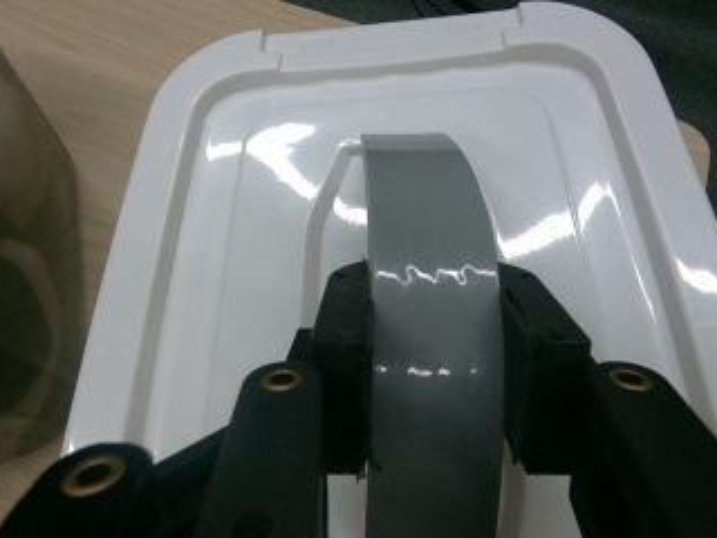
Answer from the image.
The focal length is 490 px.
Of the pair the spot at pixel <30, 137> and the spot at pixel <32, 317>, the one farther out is the spot at pixel <30, 137>.
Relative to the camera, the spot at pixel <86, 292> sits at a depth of 28cm.
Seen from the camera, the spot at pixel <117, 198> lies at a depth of 31cm.
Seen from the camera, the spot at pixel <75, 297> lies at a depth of 28cm.
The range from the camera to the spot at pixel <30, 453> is 24cm.
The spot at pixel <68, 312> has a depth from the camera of 27cm.
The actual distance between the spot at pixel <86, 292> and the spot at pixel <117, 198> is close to 6cm.
